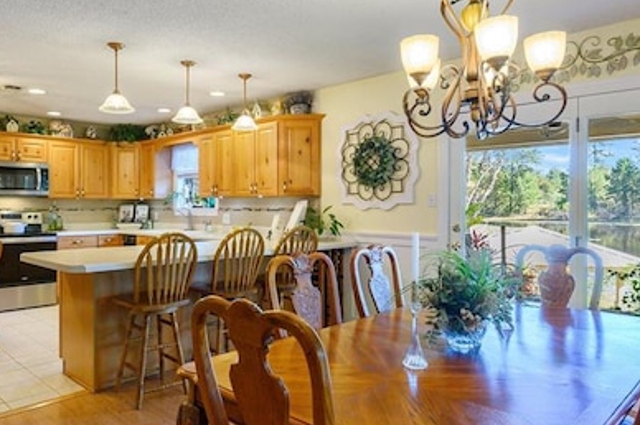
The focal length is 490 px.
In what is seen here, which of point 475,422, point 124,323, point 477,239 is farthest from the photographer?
point 477,239

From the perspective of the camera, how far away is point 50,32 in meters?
3.03

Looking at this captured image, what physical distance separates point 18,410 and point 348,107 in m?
3.50

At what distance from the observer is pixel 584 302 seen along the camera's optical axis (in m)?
3.48

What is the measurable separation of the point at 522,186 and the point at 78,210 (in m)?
5.70

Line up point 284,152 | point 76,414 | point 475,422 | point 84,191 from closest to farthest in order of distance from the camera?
point 475,422, point 76,414, point 284,152, point 84,191

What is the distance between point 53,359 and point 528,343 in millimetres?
3363

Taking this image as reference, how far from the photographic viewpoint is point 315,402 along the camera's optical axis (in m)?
1.00

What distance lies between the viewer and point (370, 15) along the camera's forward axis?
296cm

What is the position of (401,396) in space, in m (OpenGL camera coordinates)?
(0.22, -0.51, -1.41)

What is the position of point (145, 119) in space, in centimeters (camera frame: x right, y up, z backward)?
(-238, 127, -645)

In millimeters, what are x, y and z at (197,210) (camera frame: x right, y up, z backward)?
(-1652, 35, -6408)

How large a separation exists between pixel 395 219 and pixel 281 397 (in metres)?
3.40

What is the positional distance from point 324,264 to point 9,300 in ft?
14.9

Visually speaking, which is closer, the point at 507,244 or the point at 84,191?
the point at 507,244

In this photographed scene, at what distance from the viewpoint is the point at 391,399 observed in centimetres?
139

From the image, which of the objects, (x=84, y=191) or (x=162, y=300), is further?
(x=84, y=191)

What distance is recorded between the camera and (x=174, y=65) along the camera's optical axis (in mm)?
3875

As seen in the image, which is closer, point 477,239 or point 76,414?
point 76,414

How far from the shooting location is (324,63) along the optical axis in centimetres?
397

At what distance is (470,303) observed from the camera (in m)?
1.78

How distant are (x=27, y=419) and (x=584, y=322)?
2965mm

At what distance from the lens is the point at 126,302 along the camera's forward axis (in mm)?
3069
